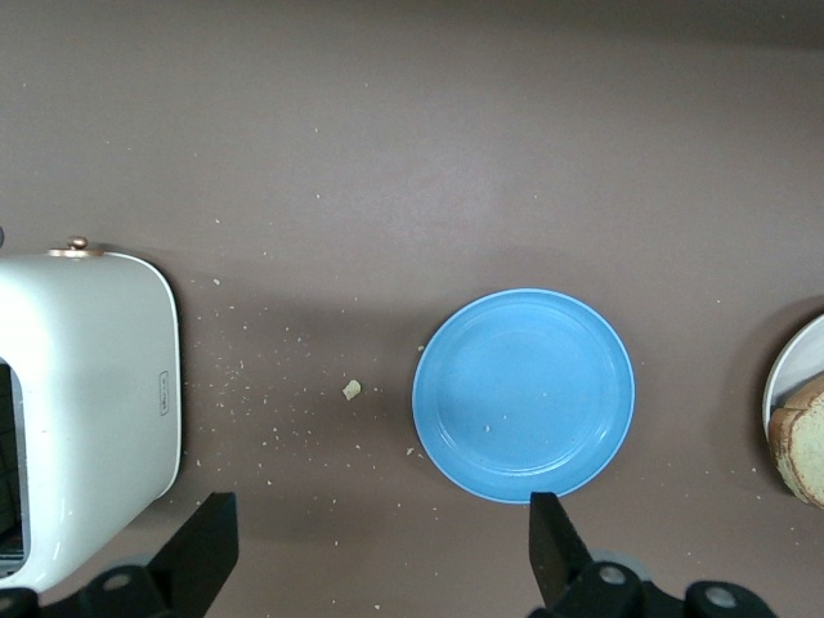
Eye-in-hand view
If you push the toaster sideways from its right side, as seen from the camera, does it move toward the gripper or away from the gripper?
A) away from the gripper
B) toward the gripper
A
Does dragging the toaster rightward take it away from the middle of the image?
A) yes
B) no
B
